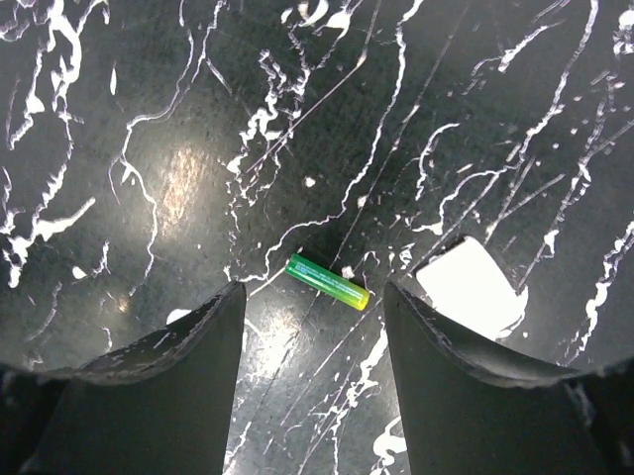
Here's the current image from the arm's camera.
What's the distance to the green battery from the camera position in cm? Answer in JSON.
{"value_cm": 18.6}
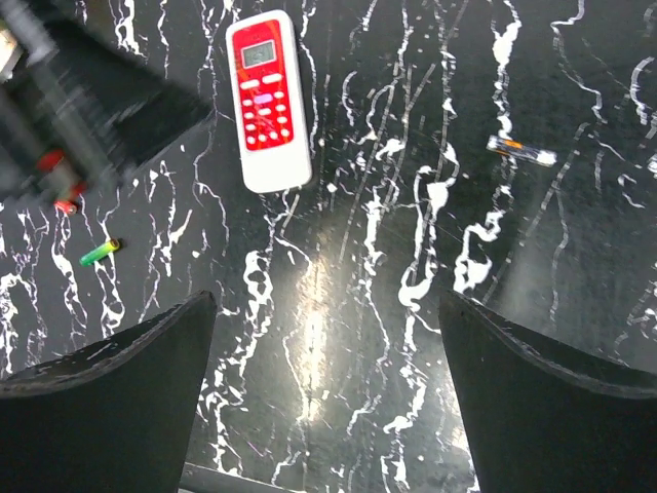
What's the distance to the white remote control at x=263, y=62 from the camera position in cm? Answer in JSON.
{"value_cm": 30.6}
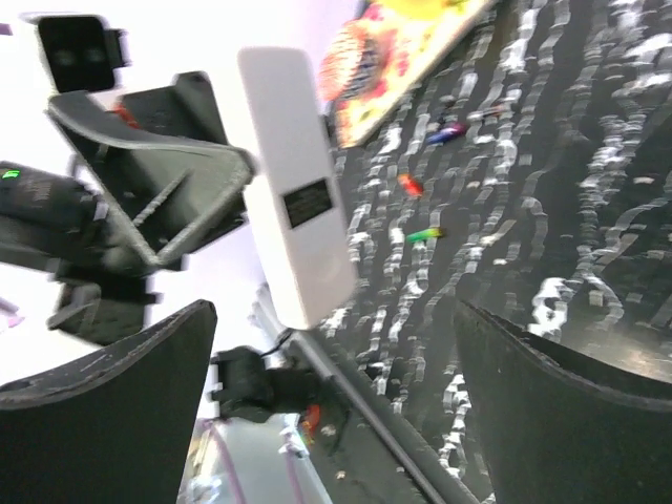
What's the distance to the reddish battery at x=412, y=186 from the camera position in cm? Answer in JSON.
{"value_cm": 49.3}
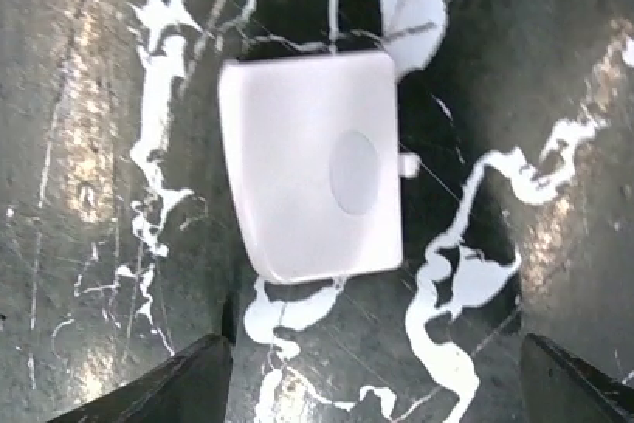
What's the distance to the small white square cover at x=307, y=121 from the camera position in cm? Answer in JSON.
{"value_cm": 12.1}
